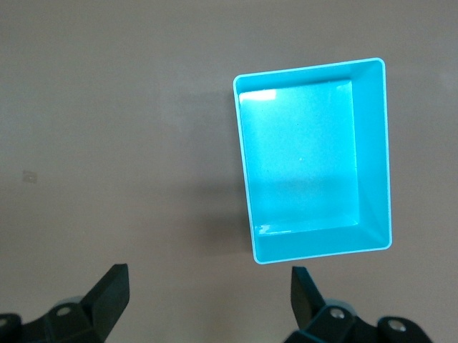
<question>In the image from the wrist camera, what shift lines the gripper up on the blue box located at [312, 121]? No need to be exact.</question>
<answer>175 mm to the right, 115 mm up</answer>
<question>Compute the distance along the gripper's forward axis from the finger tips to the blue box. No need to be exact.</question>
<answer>396 mm</answer>
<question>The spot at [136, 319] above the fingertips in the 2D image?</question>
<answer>no</answer>
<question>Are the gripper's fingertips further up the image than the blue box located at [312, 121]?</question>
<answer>no</answer>
